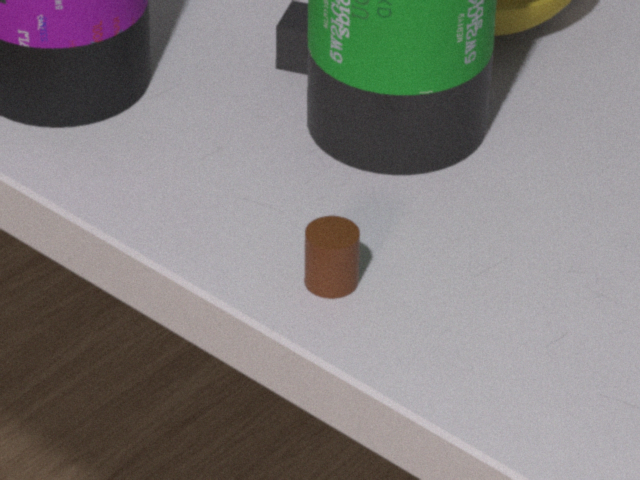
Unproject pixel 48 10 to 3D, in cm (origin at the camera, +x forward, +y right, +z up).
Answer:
(101.9, -10.9, 9.2)

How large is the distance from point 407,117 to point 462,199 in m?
0.04

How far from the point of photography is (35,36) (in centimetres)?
102.7

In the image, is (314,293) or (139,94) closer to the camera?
(314,293)

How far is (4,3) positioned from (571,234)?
246 millimetres

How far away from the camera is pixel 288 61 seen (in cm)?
108.7

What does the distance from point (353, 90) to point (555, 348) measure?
14.1cm

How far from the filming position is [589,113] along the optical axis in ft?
3.51

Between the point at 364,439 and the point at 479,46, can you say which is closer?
the point at 364,439

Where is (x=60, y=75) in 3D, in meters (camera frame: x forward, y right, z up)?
(1.039, -0.107, 0.068)

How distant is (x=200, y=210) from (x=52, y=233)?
6.2cm

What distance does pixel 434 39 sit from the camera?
99.3 centimetres

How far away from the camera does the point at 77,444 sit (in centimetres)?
201.5

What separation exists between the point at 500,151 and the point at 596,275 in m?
0.09

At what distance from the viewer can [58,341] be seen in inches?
83.20

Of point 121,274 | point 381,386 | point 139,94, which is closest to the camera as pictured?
point 381,386

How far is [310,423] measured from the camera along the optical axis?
2038 millimetres

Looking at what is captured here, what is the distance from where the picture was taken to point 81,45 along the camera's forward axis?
3.385 ft

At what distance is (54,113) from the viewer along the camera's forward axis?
1050mm

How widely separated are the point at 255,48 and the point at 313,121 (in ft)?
0.24

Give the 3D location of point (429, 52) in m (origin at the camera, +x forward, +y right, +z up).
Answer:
(0.996, 0.043, 0.074)

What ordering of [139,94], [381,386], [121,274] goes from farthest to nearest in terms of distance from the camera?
[139,94]
[121,274]
[381,386]

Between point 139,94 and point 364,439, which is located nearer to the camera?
point 364,439
